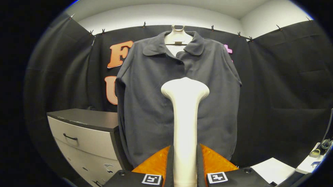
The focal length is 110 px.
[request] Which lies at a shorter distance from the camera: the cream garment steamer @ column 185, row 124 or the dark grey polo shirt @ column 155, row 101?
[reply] the cream garment steamer
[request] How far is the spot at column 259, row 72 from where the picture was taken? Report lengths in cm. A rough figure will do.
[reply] I'd say 97 cm.
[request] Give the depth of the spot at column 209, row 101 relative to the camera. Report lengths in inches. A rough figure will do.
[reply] Its depth is about 14 in.
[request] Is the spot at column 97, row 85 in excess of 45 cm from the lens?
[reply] yes
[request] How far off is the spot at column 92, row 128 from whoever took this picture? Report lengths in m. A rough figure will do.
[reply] The camera is 0.34 m from the spot at column 92, row 128.
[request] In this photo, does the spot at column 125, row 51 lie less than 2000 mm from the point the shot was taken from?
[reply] yes
